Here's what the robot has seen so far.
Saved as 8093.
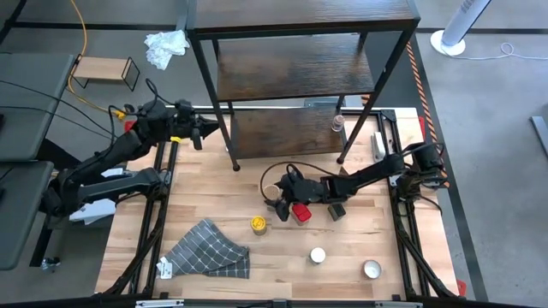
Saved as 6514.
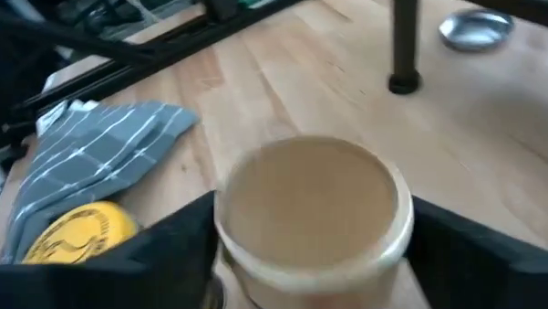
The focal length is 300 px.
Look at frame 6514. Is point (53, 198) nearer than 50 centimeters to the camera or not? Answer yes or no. Yes
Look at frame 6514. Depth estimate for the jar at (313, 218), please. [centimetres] 8.3 centimeters
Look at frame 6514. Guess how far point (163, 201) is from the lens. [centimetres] 27.6 centimeters
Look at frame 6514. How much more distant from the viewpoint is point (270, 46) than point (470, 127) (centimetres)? 16.4 centimeters
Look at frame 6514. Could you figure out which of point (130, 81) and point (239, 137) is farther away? Point (130, 81)
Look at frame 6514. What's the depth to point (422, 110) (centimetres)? 24.8 centimeters
